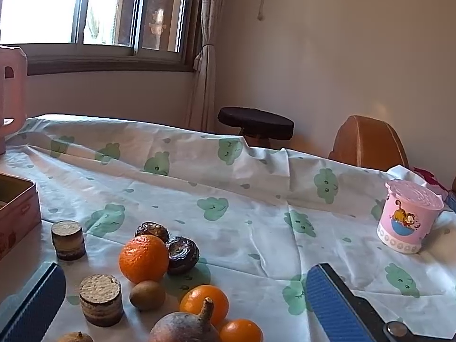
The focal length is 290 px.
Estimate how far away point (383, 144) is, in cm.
114.7
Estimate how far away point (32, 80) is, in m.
1.206
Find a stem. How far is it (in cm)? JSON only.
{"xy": [206, 311], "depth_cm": 17.1}
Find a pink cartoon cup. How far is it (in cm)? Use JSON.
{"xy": [407, 222], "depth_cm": 31.8}
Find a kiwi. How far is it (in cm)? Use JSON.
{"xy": [147, 295], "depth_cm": 21.7}
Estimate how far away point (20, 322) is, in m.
0.070
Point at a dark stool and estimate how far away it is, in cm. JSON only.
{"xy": [255, 123], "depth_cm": 203.0}
